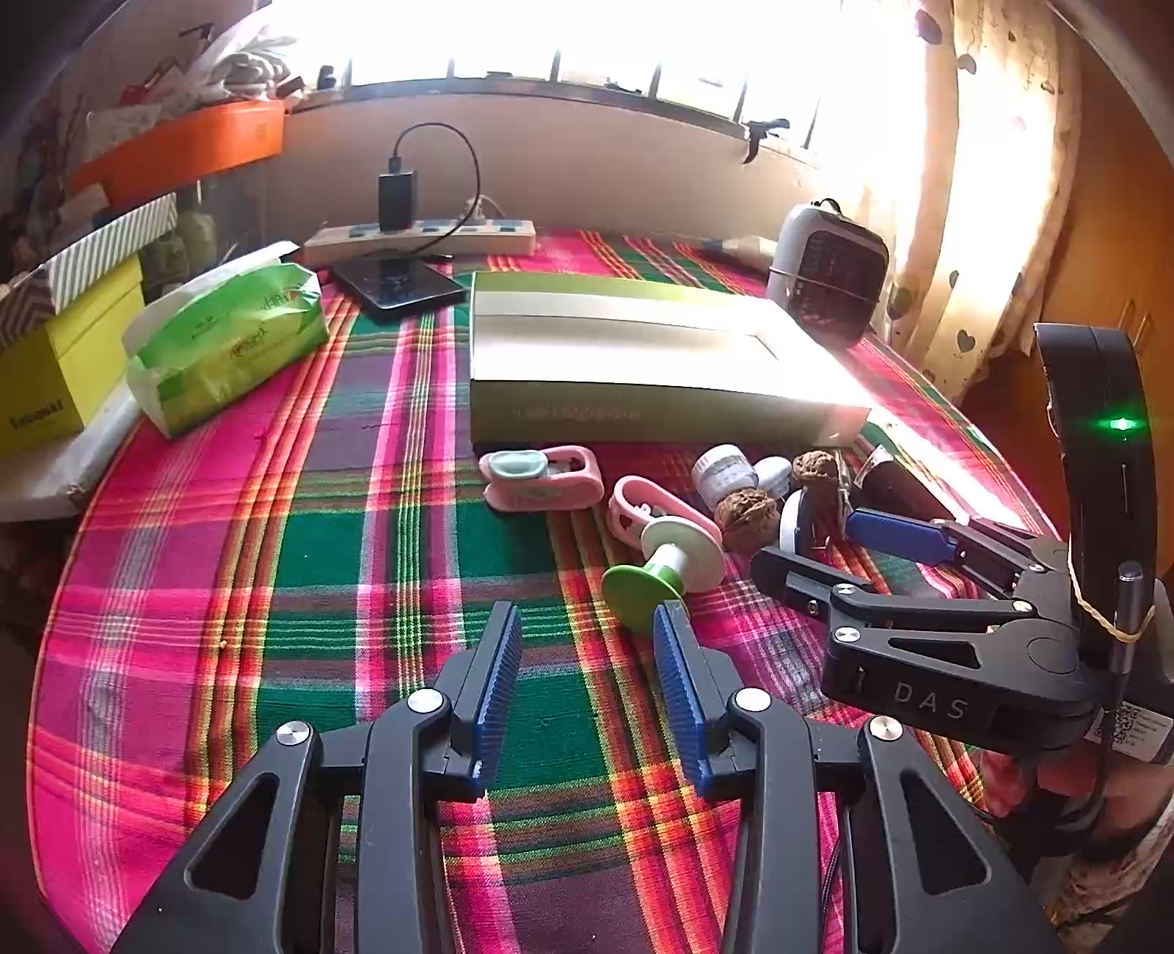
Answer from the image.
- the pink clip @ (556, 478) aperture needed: 1 inch
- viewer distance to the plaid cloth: 6 inches
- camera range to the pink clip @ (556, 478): 7 inches
